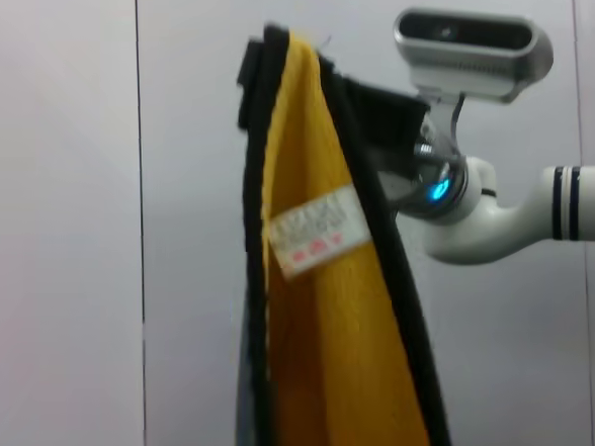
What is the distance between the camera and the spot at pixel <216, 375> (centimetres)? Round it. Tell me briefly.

Around 79 centimetres.

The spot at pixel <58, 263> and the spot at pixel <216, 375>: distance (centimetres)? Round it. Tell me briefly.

I'd say 25 centimetres.

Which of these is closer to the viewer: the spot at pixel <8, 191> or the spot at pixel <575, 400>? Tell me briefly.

The nearer one is the spot at pixel <8, 191>.

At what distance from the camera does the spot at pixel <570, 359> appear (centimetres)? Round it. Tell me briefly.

84 centimetres, roughly.

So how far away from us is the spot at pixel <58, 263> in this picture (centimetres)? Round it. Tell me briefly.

Roughly 65 centimetres from the viewpoint.

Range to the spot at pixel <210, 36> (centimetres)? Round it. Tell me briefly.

About 81 centimetres.

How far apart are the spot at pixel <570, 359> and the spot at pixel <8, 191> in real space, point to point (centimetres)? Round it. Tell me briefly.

Roughly 72 centimetres.

